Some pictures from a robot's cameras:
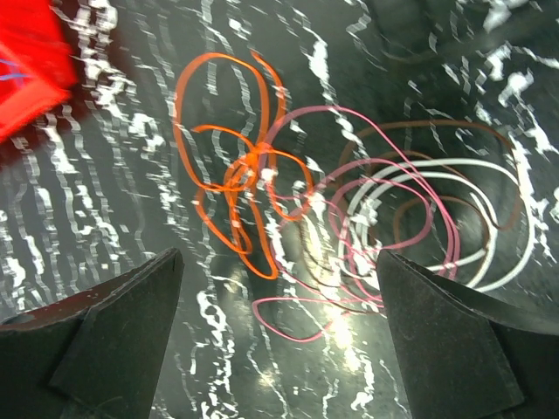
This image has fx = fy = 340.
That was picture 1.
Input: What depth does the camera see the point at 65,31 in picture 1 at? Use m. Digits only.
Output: 0.368
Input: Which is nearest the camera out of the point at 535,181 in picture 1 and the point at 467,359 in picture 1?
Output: point at 467,359 in picture 1
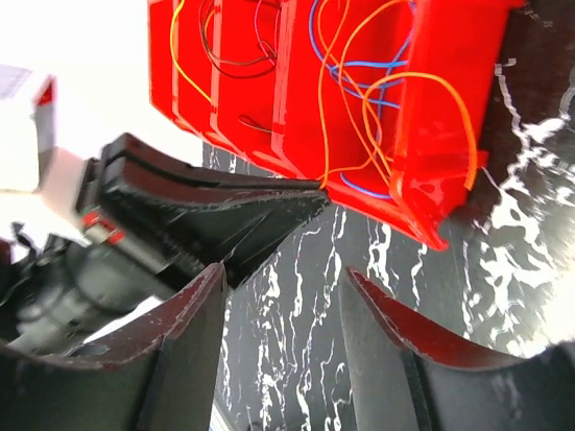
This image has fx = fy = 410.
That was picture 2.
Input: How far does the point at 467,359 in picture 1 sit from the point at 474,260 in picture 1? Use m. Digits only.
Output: 0.192
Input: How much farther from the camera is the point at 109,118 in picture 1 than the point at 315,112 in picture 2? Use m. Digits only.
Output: 0.061
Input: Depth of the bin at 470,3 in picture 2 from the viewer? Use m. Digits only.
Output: 0.201
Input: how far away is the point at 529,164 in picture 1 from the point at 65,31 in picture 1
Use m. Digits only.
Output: 0.456
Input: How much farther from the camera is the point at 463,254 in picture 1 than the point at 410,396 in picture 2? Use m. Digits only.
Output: 0.181
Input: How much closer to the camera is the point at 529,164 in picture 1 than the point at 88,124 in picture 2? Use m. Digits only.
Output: 0.381
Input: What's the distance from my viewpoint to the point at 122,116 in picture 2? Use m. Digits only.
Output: 0.624
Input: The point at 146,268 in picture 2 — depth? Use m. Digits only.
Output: 0.206
